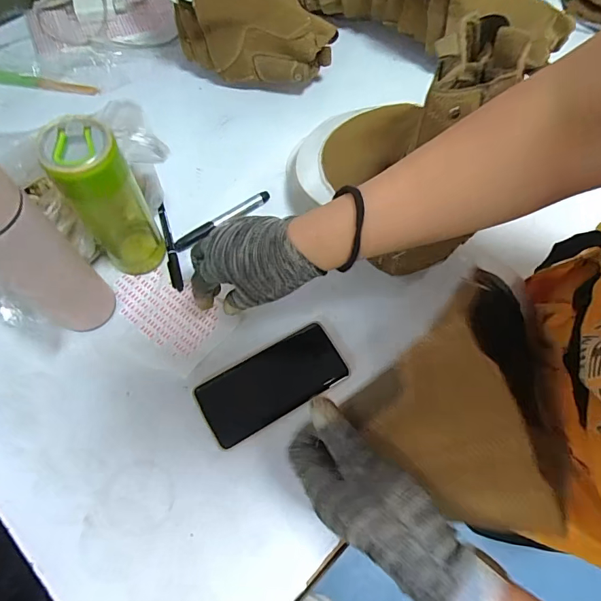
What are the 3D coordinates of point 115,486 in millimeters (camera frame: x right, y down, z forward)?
(-187, 187, 416)

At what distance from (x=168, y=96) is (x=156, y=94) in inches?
0.70

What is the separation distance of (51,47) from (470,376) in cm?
75.5

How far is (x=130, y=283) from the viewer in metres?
0.50

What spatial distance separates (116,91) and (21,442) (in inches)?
19.59

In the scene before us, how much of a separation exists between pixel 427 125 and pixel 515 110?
0.271 ft

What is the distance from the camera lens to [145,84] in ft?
2.06

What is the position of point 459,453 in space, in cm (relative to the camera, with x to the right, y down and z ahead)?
(10.1, 9.7, 26.2)

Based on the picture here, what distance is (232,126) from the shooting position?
615mm

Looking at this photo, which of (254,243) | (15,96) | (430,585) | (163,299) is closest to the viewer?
(430,585)

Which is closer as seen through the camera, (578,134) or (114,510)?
(578,134)

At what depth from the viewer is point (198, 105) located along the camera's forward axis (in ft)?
2.03

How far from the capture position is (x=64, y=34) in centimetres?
64.7

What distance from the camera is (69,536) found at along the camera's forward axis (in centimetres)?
39.6

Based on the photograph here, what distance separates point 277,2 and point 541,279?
1.696ft

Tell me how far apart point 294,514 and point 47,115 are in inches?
25.53

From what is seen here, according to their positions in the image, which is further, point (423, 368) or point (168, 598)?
point (168, 598)

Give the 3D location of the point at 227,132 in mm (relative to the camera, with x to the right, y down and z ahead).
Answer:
(-108, -248, 609)

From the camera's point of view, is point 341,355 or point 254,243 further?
point 341,355

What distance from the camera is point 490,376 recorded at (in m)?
0.25

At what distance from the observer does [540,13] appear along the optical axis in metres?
0.59

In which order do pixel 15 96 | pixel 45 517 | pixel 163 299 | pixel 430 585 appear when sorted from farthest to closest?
pixel 15 96 > pixel 163 299 > pixel 45 517 > pixel 430 585

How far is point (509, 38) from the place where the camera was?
1.003 ft
